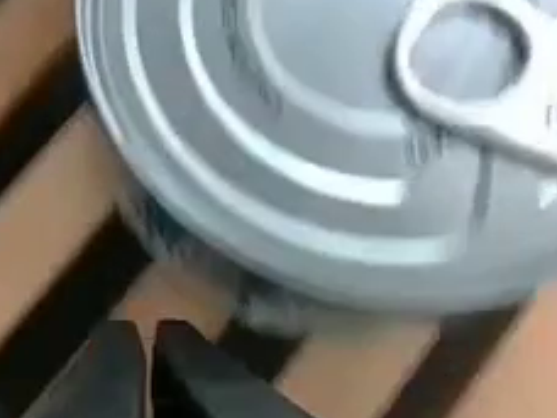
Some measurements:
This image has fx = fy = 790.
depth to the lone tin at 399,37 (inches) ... 4.4
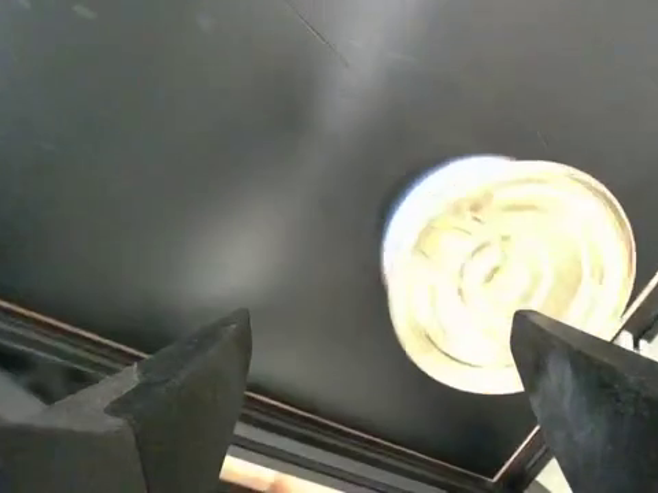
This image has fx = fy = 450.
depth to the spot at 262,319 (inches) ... 7.4
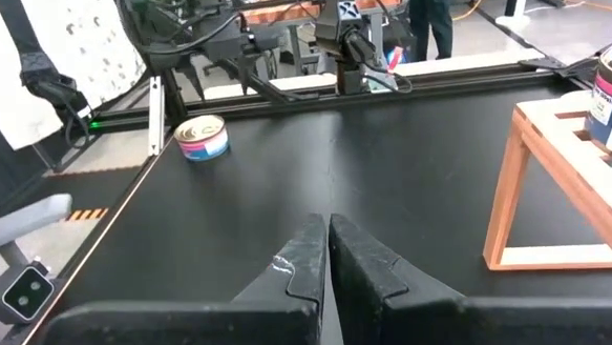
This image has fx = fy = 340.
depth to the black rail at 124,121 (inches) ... 28.7
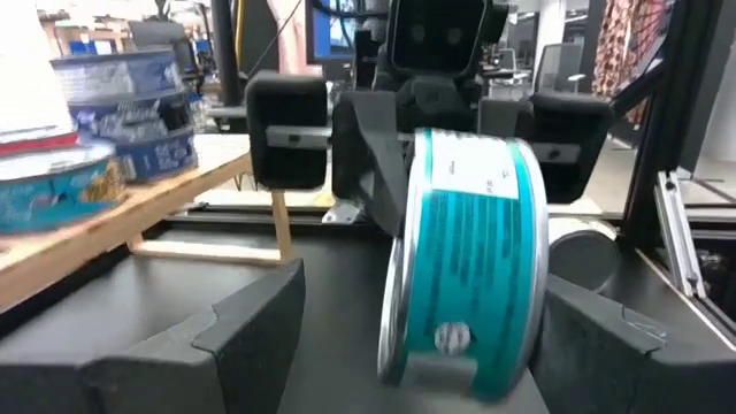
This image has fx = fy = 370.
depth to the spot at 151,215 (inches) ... 10.3
